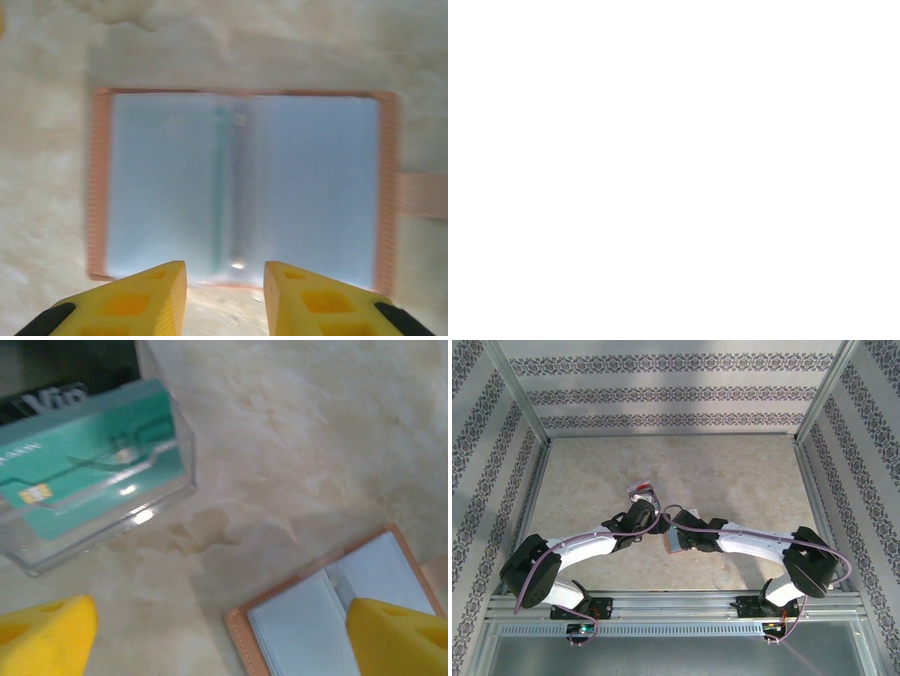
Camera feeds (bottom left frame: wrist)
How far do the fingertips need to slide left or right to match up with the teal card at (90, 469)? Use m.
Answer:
0.064 left
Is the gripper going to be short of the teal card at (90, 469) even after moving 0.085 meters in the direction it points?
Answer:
nope
